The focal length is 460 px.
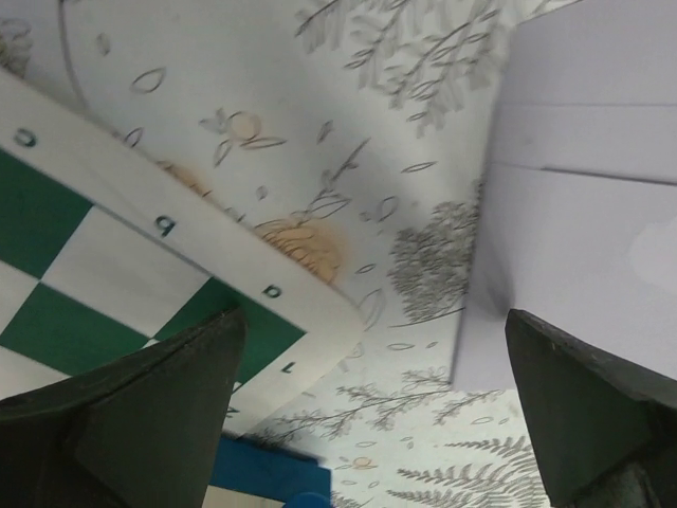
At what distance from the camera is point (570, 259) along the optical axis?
0.14 meters

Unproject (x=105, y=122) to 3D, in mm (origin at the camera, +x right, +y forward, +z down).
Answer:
(-58, 118, -33)

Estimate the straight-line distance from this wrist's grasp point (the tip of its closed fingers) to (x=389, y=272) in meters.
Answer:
0.02

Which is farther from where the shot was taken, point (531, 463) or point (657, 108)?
point (531, 463)

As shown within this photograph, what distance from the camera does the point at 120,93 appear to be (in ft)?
0.37

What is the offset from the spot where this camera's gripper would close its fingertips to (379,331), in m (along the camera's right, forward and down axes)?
(0.003, 0.008, 0.007)

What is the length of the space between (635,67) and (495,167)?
1.57 inches

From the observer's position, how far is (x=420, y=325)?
6.10 inches

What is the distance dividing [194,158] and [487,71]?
77mm

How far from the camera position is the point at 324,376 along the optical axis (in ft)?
0.56

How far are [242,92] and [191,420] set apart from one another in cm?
8.0

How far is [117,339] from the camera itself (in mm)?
161

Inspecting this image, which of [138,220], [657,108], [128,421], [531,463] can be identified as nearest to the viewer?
[128,421]

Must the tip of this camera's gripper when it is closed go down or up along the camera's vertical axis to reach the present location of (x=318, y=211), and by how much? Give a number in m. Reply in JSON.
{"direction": "up", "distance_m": 0.032}

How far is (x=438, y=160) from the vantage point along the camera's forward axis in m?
0.12

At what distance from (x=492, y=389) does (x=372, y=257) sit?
0.265ft

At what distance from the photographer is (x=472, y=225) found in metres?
0.13

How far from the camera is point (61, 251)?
0.14 meters

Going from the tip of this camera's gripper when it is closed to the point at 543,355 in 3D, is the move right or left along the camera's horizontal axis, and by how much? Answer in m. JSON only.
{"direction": "right", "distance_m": 0.041}

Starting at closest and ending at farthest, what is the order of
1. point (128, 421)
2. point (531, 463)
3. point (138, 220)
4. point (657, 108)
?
1. point (128, 421)
2. point (657, 108)
3. point (138, 220)
4. point (531, 463)

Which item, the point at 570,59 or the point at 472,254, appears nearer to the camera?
the point at 570,59

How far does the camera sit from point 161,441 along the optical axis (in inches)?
3.80

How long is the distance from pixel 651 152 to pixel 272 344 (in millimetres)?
131

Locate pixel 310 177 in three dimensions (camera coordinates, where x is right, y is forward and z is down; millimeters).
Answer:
(-7, 124, -21)

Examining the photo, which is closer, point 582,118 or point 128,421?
point 128,421

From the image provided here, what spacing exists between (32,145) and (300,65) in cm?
7.2

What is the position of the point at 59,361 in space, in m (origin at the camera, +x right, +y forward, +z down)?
(-0.099, 0.169, 0.038)
